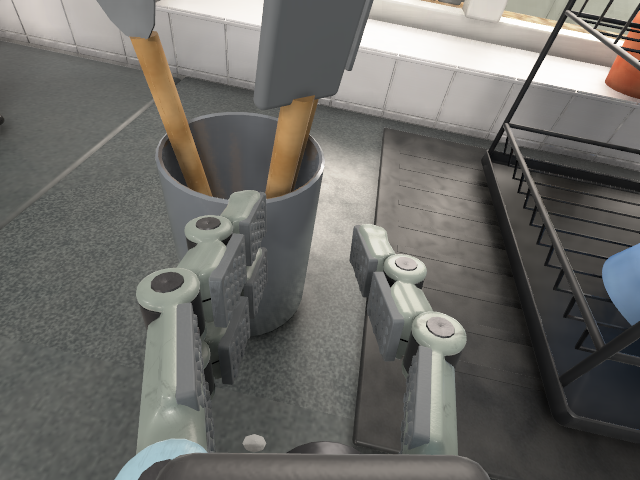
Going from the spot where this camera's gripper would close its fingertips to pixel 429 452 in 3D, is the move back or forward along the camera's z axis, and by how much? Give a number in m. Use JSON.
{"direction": "back", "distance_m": 0.072}

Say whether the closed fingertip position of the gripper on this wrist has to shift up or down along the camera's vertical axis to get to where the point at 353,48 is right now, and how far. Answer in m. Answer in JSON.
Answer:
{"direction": "up", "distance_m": 0.118}

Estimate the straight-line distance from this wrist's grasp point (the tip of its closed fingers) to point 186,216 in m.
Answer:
0.12

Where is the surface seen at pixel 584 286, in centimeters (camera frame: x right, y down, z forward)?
(30.1, 5.3, 40.5)

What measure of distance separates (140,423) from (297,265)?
223 millimetres

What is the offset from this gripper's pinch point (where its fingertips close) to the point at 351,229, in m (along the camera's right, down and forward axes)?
(0.044, -0.018, 0.302)

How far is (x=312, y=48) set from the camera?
15.6 cm

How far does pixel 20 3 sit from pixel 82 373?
736 mm

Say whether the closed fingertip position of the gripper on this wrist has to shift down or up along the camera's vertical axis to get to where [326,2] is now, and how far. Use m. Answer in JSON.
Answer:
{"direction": "up", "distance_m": 0.100}

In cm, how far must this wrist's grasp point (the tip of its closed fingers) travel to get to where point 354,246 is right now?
1.9

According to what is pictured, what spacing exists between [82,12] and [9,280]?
1.822 ft

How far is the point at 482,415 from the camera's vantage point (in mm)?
297

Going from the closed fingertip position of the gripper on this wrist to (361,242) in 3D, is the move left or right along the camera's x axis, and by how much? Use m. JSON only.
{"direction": "right", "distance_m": 0.020}

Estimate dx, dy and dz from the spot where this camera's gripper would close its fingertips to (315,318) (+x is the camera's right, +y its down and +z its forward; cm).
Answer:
(0.0, 7.3, 20.5)

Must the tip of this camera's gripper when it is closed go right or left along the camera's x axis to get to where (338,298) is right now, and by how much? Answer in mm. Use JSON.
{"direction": "right", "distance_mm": 24}

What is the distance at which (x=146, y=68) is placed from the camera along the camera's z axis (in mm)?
210

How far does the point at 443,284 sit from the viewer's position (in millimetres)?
392

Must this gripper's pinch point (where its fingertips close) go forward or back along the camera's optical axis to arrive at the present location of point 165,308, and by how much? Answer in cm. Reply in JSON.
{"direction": "back", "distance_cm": 6.3}

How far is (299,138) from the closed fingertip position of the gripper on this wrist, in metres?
0.08

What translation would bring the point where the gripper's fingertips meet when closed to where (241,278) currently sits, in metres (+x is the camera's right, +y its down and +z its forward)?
(-0.021, 0.008, -0.033)
